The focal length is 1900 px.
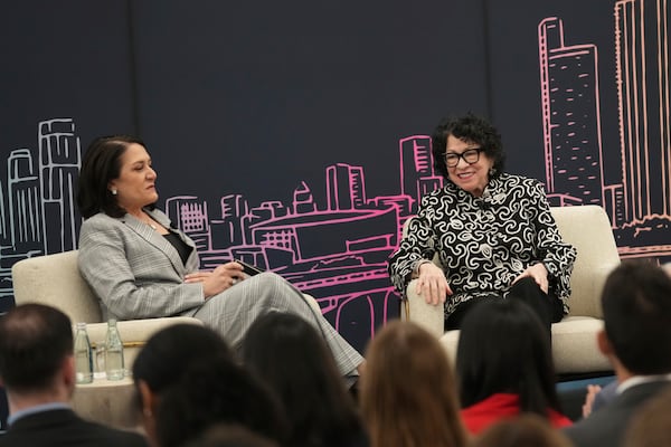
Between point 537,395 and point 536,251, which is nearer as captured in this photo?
point 537,395

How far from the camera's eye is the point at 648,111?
9.97 meters

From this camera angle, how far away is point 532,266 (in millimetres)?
7977

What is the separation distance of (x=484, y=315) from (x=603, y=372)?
326 centimetres

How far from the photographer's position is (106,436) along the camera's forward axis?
3.86m

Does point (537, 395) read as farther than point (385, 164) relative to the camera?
No

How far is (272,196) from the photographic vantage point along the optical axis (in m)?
9.89

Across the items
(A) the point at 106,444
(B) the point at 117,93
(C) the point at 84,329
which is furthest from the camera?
(B) the point at 117,93

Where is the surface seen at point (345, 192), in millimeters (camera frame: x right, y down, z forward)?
(50, -160, 9928)

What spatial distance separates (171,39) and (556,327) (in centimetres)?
303

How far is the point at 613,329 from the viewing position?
423 cm

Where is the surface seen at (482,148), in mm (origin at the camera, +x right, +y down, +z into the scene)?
(640, -328, 8280)

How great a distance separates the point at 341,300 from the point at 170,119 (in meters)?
1.31

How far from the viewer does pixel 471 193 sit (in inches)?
330

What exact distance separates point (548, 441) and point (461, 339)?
7.37 feet

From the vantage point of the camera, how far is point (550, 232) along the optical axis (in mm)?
8172

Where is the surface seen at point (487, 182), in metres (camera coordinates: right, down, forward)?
(0.67, -0.18, 8.41)

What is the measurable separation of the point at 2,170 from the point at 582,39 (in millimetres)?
3064

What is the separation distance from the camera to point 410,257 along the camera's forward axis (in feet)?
26.8

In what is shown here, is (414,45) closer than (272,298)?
No

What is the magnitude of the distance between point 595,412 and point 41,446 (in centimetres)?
113

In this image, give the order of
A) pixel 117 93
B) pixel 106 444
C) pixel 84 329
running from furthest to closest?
pixel 117 93 → pixel 84 329 → pixel 106 444

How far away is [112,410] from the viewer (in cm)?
673
